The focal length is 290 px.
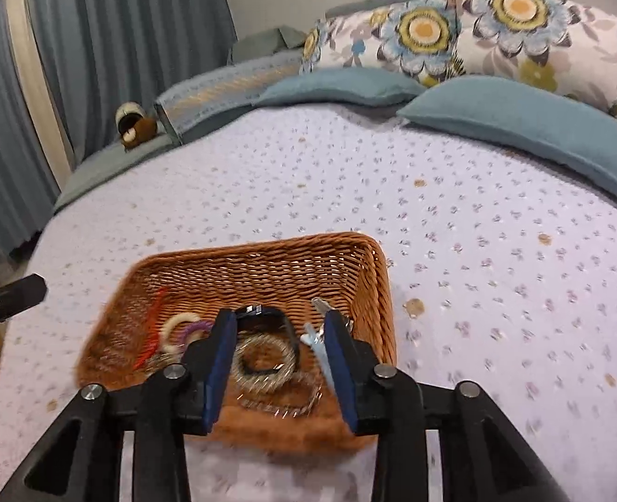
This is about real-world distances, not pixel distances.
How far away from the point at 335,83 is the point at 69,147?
202.3 cm

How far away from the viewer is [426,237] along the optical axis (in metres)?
0.359

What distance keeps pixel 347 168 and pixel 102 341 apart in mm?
492

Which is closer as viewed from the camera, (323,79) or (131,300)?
(131,300)

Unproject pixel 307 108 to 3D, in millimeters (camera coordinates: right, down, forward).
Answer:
(5, -436, 810)

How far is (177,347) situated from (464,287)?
0.301m

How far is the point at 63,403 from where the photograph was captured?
211mm

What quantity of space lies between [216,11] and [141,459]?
2643mm

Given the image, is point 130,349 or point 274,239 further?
point 274,239

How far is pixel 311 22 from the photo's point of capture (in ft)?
4.079

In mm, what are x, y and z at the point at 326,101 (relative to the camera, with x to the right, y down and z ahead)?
(63, -444, 782)

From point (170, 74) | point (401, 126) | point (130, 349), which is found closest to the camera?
point (130, 349)

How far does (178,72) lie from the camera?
1765mm

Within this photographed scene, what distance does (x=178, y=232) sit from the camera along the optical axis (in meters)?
0.461

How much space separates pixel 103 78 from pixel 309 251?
227.4cm

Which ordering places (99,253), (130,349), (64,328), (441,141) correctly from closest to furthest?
(130,349)
(64,328)
(99,253)
(441,141)

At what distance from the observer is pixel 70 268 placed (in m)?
0.436

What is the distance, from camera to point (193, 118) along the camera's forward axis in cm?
96.5

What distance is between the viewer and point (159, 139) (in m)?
1.231

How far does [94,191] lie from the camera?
0.790 m

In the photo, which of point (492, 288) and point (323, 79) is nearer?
point (492, 288)

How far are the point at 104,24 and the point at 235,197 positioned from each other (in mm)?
2158

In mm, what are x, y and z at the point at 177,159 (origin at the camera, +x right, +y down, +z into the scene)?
(-413, -291, 813)
